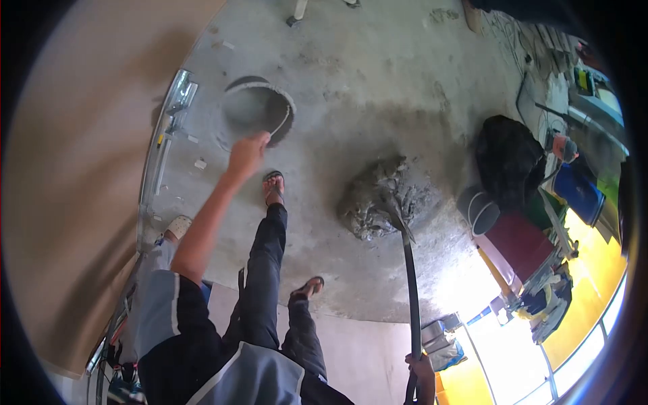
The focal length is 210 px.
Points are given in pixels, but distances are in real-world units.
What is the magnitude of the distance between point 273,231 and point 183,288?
1.900 feet

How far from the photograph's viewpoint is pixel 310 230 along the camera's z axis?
1.115 metres

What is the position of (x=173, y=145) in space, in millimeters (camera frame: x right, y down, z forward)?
(-657, -290, 749)

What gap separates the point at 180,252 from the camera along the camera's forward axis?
0.329 m

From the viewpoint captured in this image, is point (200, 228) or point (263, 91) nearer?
point (200, 228)

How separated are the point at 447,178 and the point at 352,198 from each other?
60.9 cm

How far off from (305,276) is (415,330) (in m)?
0.886

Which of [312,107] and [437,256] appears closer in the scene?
[312,107]

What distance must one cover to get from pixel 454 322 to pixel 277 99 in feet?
10.466

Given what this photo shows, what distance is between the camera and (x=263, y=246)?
681 millimetres

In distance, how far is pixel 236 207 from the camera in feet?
3.422

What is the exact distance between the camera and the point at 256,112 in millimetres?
654

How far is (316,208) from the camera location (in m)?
1.054

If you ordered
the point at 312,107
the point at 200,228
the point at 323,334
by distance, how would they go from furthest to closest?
the point at 323,334 → the point at 312,107 → the point at 200,228

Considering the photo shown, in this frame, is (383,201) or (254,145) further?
(383,201)

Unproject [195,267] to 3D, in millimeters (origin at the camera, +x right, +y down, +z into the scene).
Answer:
(-228, 109, 332)

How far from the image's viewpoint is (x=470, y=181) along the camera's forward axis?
1.033 m

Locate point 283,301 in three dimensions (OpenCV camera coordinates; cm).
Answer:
(-24.7, 68.5, 142.8)

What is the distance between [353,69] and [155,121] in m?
0.893

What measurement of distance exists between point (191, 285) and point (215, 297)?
1123 mm

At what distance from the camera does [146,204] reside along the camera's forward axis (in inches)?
33.58

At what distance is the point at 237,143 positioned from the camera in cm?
43.0

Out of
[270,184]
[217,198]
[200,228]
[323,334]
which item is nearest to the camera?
[200,228]
